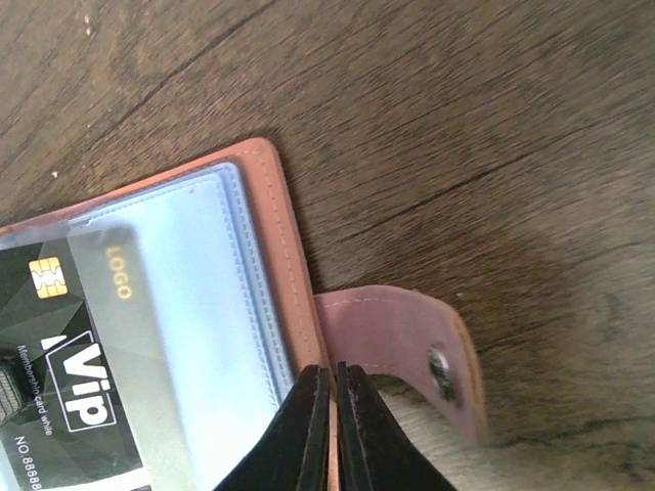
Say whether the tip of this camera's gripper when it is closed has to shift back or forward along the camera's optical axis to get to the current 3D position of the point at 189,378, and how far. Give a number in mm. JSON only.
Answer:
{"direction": "forward", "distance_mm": 22}

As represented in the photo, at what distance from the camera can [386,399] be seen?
100 millimetres

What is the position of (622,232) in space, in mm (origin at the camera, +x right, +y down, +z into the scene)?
(57, -2, 76)

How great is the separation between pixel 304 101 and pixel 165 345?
0.264 ft

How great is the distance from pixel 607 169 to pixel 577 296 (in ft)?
0.08

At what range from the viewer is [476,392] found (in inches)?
3.58

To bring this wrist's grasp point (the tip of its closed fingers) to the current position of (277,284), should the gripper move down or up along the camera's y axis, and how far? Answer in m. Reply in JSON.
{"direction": "up", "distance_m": 0.024}

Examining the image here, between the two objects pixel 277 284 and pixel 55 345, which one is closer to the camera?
pixel 277 284

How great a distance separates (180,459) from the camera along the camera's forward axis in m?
0.12

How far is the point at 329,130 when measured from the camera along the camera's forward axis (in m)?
0.09

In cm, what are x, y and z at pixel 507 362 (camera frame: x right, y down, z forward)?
(4.0, 2.6, 8.8)

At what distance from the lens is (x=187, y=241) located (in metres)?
0.11

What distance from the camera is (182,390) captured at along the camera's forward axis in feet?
0.39

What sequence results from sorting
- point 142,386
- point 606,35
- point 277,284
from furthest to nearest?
point 142,386
point 277,284
point 606,35

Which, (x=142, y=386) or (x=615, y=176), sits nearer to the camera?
(x=615, y=176)

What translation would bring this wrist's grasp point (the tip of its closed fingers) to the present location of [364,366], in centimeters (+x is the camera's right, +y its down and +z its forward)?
(0.8, -0.4, 0.4)

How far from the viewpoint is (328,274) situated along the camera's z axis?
0.10 meters

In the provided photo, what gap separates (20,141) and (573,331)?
0.17 metres

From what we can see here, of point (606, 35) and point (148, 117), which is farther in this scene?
point (148, 117)

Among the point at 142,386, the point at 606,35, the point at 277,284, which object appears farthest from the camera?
the point at 142,386

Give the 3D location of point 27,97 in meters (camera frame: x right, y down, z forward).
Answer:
(-0.097, -0.048, 0.129)

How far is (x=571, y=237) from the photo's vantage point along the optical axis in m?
0.08

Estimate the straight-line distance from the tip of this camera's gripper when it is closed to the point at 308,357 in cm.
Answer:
1.1

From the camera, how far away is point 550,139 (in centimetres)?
7.7

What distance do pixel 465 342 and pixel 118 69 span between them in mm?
118
